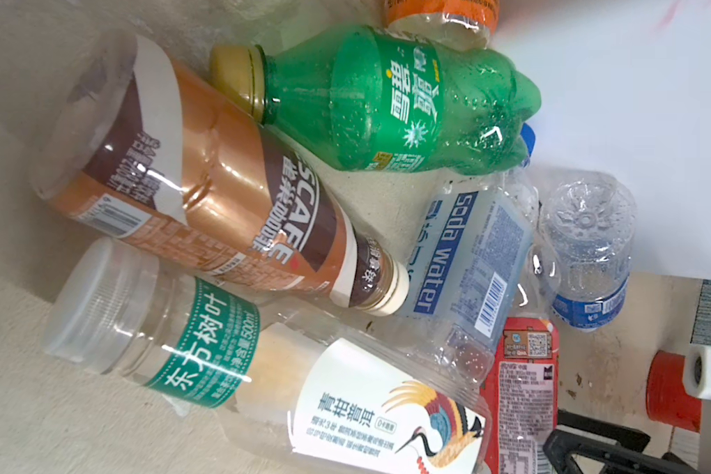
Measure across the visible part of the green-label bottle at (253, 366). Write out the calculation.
Actual size ≈ 19.9 cm
Endpoints: (61, 289), (482, 458)
Apparent size = √((482 − 61)² + (458 − 289)²) = 454 px
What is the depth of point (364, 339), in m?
0.20
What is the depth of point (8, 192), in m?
0.16
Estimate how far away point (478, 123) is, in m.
0.23
